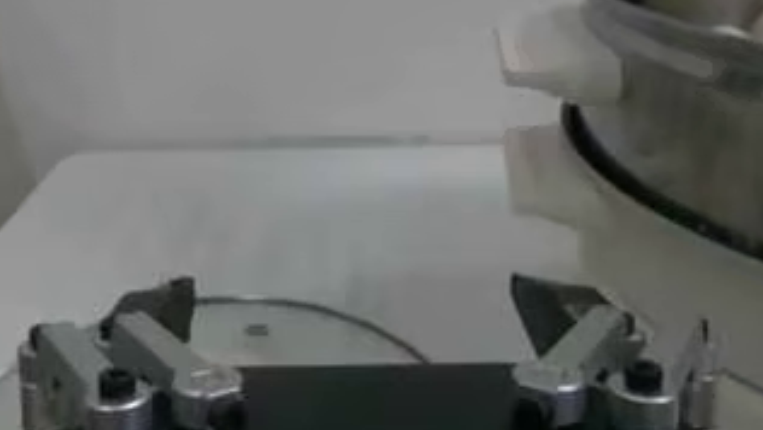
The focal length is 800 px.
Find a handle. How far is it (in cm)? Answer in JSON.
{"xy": [556, 61], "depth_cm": 32.4}
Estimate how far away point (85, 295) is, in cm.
52.8
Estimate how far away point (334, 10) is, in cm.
69.1
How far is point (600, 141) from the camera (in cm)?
34.2
